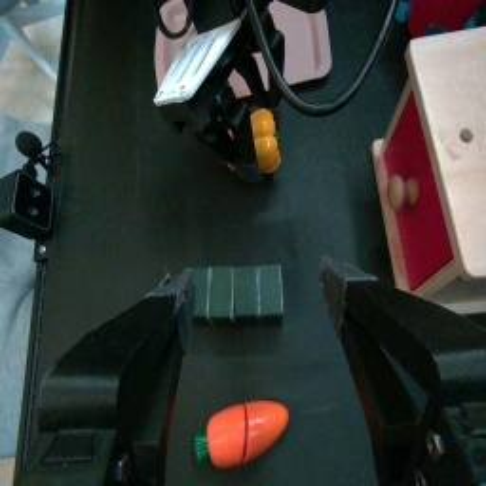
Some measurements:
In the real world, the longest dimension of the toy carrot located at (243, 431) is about 7.9 cm.
